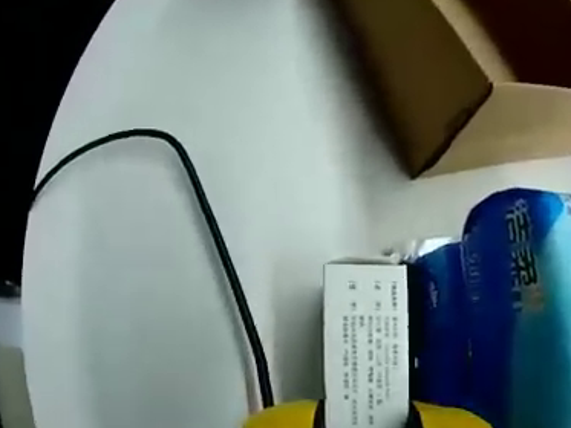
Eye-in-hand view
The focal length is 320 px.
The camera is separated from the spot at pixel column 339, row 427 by 8.6 centimetres.
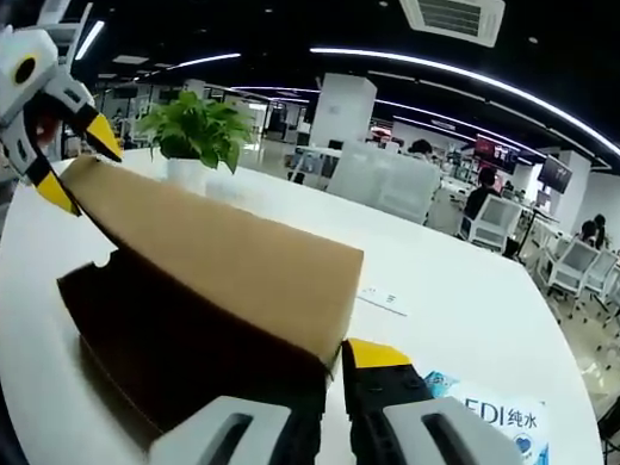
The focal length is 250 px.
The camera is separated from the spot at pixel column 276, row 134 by 579.1 centimetres.
